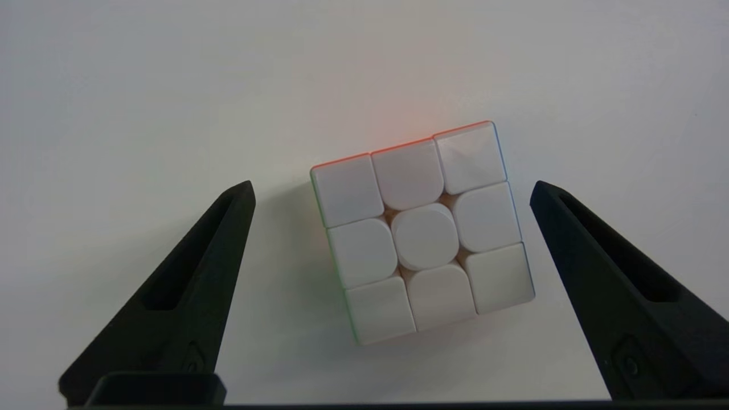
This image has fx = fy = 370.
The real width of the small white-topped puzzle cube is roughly 56 millimetres.
